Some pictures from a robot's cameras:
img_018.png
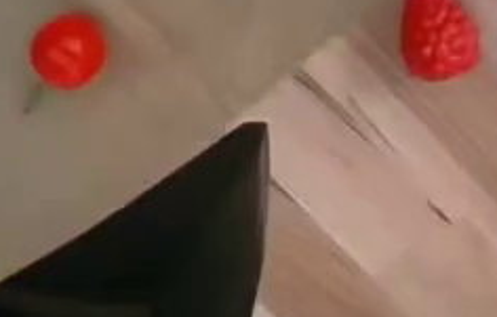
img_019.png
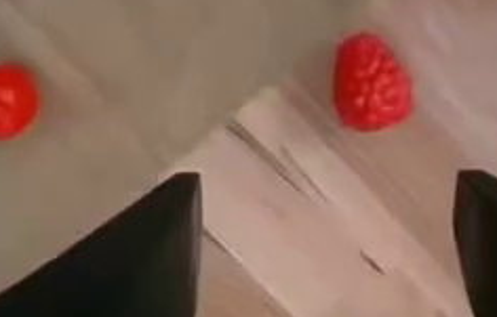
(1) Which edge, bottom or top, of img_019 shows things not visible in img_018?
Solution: top
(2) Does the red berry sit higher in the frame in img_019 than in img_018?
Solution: no
